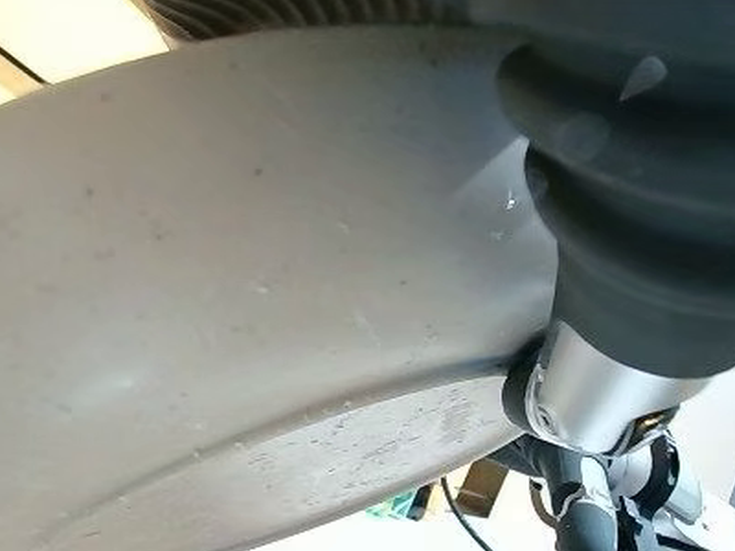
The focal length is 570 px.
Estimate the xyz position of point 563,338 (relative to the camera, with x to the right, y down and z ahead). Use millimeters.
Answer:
(36, 12, 106)

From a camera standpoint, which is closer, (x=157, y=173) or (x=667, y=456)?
(x=157, y=173)

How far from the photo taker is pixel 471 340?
0.375ft

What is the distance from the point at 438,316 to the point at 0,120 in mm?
73

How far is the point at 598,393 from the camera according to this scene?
104 mm

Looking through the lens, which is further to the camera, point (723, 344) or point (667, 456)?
point (667, 456)

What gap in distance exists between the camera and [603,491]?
0.254m

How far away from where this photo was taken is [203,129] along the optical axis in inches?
3.09

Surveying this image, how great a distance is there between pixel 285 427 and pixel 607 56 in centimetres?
8.2

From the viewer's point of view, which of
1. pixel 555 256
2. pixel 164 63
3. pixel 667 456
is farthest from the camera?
pixel 667 456

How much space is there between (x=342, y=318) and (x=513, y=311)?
1.38 inches

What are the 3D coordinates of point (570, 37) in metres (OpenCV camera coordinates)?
(0.019, -0.022, 0.055)

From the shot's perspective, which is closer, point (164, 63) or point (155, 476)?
point (164, 63)

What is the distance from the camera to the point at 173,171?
0.265ft

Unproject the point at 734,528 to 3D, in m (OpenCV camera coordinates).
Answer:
(0.182, 0.126, 0.276)

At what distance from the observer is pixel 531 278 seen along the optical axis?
107mm

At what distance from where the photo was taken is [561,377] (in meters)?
0.110

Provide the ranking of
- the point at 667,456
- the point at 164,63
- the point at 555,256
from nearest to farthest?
the point at 164,63, the point at 555,256, the point at 667,456

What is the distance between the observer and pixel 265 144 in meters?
0.081

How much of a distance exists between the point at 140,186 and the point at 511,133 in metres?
0.053

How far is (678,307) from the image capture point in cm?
7.4

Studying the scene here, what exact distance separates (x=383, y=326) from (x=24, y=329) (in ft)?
0.186

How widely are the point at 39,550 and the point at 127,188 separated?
9.7 centimetres
